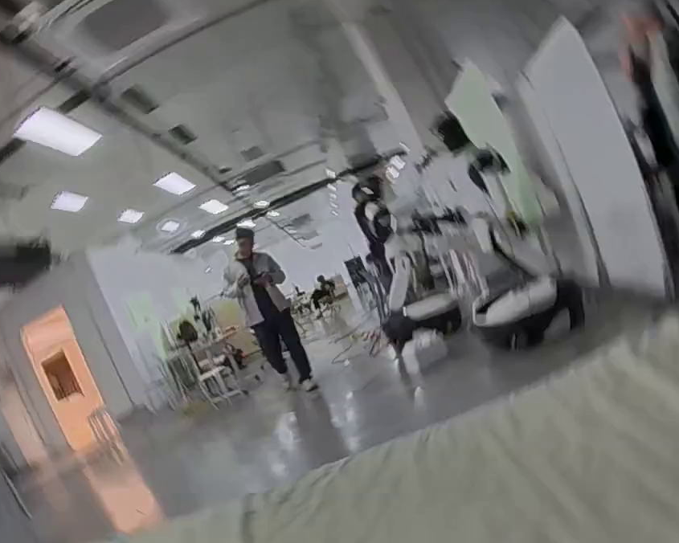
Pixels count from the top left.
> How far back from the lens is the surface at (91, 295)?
I'd say 645 cm.
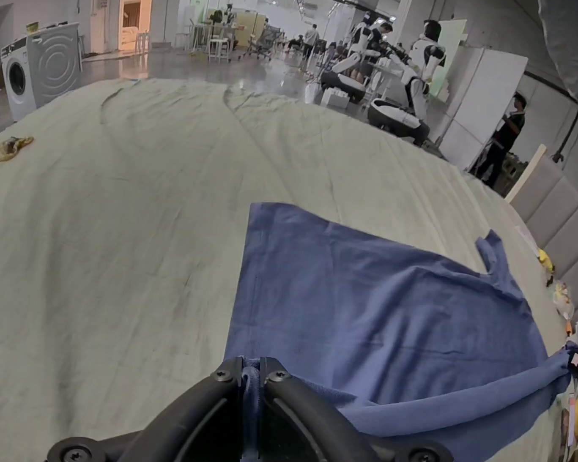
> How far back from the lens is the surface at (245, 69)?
I'd say 373 cm.
